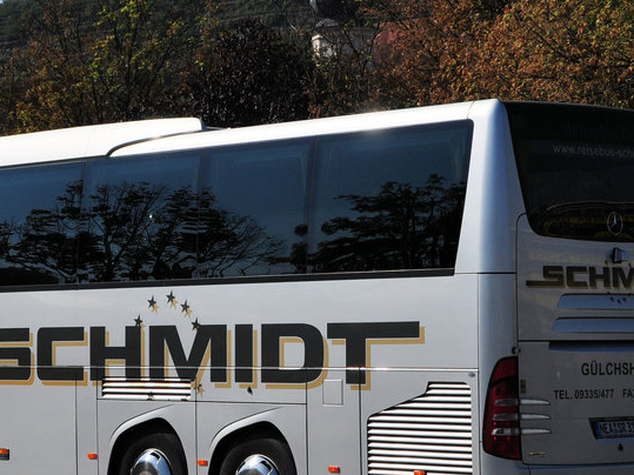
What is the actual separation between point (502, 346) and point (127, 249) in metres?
3.82

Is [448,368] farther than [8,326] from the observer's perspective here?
No

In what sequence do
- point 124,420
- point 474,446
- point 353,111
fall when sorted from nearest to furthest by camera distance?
point 474,446 < point 124,420 < point 353,111

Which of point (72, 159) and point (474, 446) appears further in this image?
point (72, 159)

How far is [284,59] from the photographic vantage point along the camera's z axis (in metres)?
60.3

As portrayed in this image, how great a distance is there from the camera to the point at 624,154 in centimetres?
1193

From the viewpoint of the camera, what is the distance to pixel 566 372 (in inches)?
443

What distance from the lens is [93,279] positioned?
535 inches

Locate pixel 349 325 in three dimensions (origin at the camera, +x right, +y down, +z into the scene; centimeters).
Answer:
(24, 65, 1169)

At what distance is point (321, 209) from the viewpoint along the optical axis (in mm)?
11915

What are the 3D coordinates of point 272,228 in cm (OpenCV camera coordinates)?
(-35, -7, 1225)

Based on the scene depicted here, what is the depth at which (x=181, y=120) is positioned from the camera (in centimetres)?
1369

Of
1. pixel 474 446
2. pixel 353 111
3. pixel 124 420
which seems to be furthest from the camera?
pixel 353 111

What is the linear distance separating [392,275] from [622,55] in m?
13.1

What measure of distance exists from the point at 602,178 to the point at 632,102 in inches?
518

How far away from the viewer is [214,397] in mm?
12588

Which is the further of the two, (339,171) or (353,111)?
(353,111)

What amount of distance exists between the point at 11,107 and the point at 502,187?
45.9 meters

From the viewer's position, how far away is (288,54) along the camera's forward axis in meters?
60.9

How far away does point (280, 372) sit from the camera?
12.1 metres

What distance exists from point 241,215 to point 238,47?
158ft

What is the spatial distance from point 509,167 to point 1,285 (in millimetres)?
5358

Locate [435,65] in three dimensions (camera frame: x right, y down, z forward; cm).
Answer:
(377, -549, 5042)
